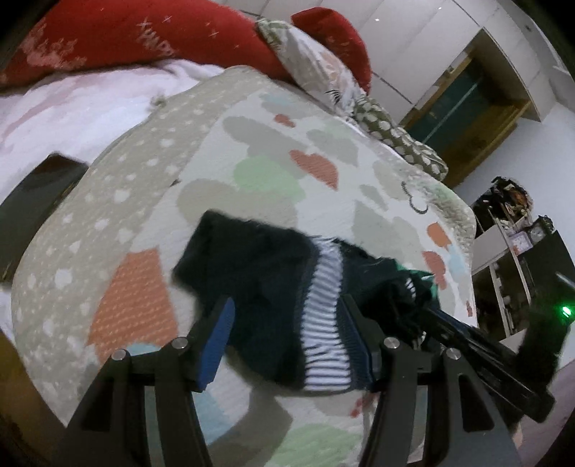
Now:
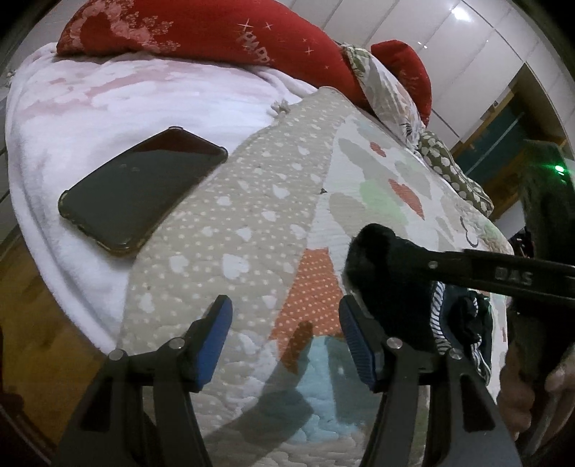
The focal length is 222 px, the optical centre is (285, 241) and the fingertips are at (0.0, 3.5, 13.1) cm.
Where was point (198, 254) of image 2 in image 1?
[42, 272]
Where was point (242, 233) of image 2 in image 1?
[73, 247]
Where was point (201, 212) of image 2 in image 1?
[49, 234]
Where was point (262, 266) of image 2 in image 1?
[81, 276]
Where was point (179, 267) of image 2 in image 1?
[32, 284]
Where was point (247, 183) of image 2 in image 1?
[92, 195]
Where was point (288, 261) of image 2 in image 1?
[105, 268]
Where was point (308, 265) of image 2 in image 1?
[127, 269]
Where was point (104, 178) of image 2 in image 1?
out of view
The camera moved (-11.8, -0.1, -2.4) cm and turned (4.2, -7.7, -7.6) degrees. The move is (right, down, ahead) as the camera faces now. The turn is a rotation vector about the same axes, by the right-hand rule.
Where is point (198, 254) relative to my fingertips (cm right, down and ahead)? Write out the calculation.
Match in image 1: (42, 272)
Lens distortion: too large to triangulate
Depth: about 13.3 cm
Right of the camera: about -5.6 cm
Down from the camera: about 0.9 cm
Offset = (right, down, depth) - fingertips = (-5.6, 0.9, 13.3) - (0.0, 3.5, 13.1) = (-5.6, -2.6, 0.2) cm
Would closing now pinch that exact spot? no
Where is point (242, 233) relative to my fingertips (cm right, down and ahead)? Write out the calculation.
Match in image 1: (73, 247)
Lens distortion: too large to triangulate
Depth: about 15.8 cm
Right of the camera = (x - centre x) * depth / focal length = (242 - 285) * 15.8 / 222 = -3.1 cm
Down from the camera = (y - centre y) * depth / focal length = (233 - 241) * 15.8 / 222 = -0.6 cm
Offset = (right, down, depth) - fingertips = (-3.1, -0.6, 15.8) - (0.0, 3.5, 13.1) = (-3.1, -4.1, 2.7) cm
Would closing now pinch that exact spot? no
